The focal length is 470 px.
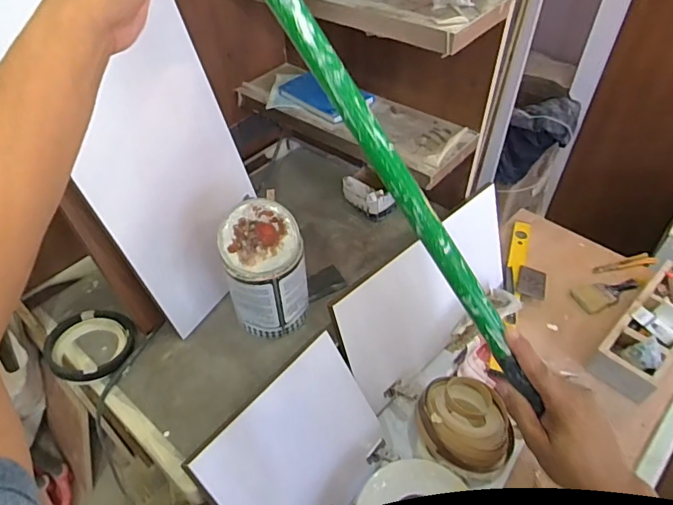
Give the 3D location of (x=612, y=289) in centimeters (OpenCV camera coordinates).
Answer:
(81.4, 11.1, 144.8)

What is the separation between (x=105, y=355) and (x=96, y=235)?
0.998 ft

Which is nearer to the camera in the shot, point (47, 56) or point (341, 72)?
point (47, 56)

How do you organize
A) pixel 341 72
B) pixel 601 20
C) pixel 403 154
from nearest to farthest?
1. pixel 341 72
2. pixel 403 154
3. pixel 601 20

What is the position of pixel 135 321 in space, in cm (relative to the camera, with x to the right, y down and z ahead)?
(-43.7, 15.0, 100.8)

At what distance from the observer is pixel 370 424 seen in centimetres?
104.4

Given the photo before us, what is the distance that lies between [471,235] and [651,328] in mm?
489

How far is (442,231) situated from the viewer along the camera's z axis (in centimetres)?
43.4

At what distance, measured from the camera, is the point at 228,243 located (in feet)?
2.972

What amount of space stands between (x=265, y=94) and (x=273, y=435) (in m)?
0.849

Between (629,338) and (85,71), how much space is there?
1339mm

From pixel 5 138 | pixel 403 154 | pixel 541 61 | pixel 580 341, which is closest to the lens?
pixel 5 138

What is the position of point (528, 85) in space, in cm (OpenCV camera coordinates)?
(77.7, -67.7, 196.8)

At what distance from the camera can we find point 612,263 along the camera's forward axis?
62.35 inches

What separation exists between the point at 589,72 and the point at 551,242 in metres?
0.762

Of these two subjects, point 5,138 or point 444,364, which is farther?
point 444,364

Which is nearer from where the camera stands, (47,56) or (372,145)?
(47,56)

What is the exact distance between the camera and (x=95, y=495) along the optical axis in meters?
1.513

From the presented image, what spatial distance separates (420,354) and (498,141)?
0.823m

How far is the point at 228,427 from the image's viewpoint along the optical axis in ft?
2.745

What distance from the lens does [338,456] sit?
38.95 inches

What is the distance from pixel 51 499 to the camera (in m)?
1.471

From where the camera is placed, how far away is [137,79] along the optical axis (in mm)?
826
